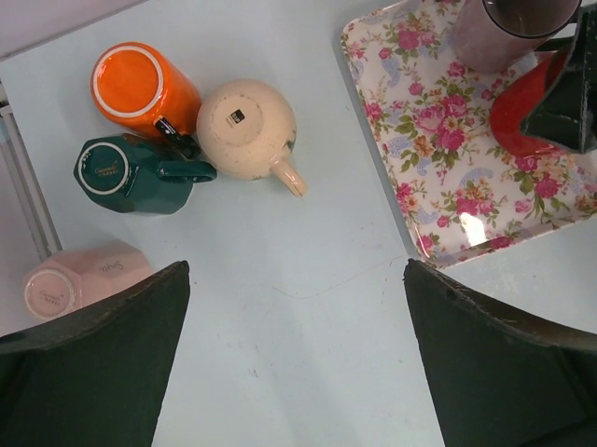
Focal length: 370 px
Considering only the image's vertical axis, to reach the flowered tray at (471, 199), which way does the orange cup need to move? Down
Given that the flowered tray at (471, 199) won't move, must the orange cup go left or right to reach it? Right
